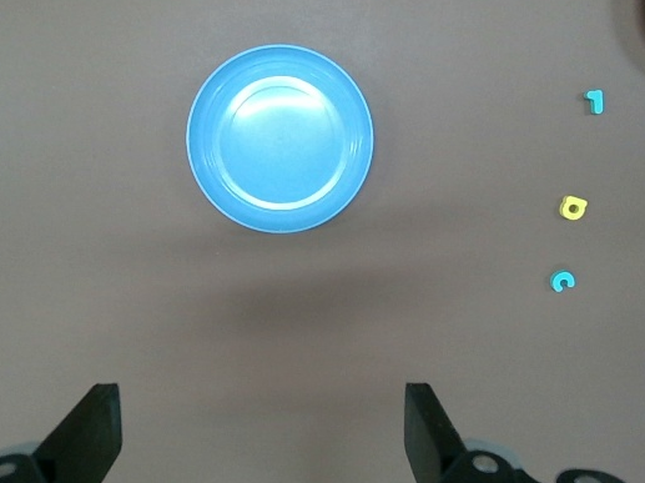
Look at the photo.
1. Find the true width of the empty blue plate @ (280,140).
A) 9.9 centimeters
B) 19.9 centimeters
B)
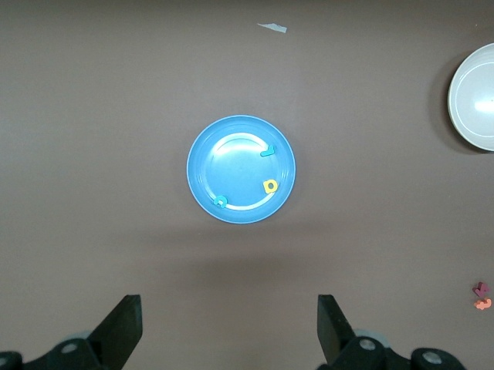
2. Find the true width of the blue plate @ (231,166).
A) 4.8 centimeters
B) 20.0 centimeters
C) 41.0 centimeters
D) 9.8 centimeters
B)
